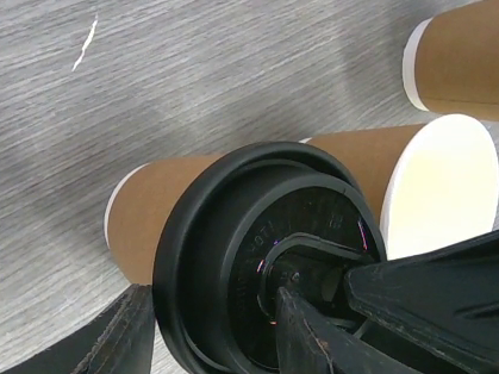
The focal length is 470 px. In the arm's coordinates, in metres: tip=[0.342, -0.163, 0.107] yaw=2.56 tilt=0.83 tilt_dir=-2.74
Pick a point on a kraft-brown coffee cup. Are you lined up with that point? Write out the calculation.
Kraft-brown coffee cup: at (142, 203)
Where the gripper would land if it went straight down: (213, 295)
Offset right in the picture ~ 0.000 m
Offset up in the picture ~ 0.023 m
Picture right, in the arm's axes = (cos(yaw), sin(yaw)) = (cos(2.56), sin(2.56)) = (-0.836, 0.549)
Picture up, in the arm's axes = (-sin(yaw), cos(yaw)) = (-0.549, -0.836)
Move = offset right * picture right + offset up * picture up = 0.000 * (-0.836, 0.549) + 0.023 * (-0.549, -0.836) = (-0.013, -0.019) m
New position = tip + move = (0.342, -0.163) + (-0.013, -0.019) = (0.329, -0.182) m
Distance to move = sqrt((-0.013)**2 + (-0.019)**2) = 0.023 m
Lined up (within 0.02 m)? 0.023 >= 0.02, so no
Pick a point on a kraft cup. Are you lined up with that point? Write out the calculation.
Kraft cup: at (428, 179)
Where the gripper would land if it went straight down: (213, 295)
Offset right in the picture ~ 0.109 m
Offset up in the picture ~ 0.032 m
Picture right, in the arm's axes = (cos(yaw), sin(yaw)) = (cos(2.56), sin(2.56)) = (-0.836, 0.549)
Picture up, in the arm's axes = (-sin(yaw), cos(yaw)) = (-0.549, -0.836)
Move = offset right * picture right + offset up * picture up = 0.109 * (-0.836, 0.549) + 0.032 * (-0.549, -0.836) = (-0.109, 0.033) m
New position = tip + move = (0.342, -0.163) + (-0.109, 0.033) = (0.233, -0.130) m
Distance to move = sqrt((-0.109)**2 + 0.033**2) = 0.114 m
Lined up (within 0.02 m)? 0.114 >= 0.02, so no
